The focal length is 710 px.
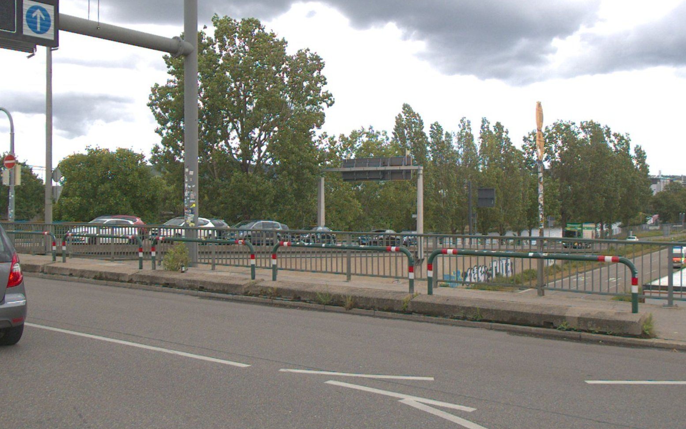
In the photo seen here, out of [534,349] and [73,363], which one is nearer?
[73,363]

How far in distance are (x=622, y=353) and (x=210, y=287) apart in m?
7.78

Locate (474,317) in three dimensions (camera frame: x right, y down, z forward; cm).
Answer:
(189, 140, 1034)

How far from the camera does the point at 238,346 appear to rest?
27.8 ft

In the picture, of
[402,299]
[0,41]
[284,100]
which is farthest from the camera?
[284,100]

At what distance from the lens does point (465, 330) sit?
9.97 metres

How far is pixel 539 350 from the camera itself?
8556mm

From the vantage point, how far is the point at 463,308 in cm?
1046

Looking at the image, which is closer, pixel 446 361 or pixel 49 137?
pixel 446 361

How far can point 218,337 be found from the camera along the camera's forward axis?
910 cm

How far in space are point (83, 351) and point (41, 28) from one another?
9.22 m

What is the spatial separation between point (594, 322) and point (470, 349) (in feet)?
6.58

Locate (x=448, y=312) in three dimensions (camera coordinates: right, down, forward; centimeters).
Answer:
(155, 138, 1057)

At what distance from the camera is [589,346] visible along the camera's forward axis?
8.83 metres

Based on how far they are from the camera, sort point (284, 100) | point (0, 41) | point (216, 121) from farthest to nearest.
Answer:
point (284, 100), point (216, 121), point (0, 41)

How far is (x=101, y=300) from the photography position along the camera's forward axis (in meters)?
13.1

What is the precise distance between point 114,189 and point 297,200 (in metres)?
19.4

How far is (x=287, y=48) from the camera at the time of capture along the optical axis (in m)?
71.7

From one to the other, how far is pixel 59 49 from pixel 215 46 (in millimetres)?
50430

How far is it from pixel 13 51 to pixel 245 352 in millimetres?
10571

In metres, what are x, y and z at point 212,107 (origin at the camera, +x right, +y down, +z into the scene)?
(-10.89, -8.49, 59.13)

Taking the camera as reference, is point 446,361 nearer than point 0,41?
Yes

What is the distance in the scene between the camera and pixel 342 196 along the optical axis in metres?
76.0
